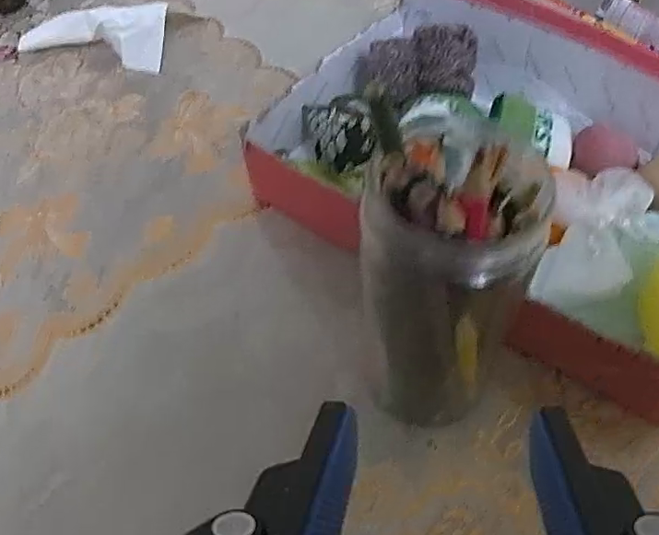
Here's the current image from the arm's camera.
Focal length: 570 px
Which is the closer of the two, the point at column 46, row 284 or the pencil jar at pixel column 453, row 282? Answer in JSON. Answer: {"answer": "pencil jar at pixel column 453, row 282"}
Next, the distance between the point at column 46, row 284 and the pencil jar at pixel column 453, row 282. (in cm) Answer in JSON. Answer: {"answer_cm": 26.1}
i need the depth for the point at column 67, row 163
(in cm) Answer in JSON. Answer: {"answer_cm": 37.5}
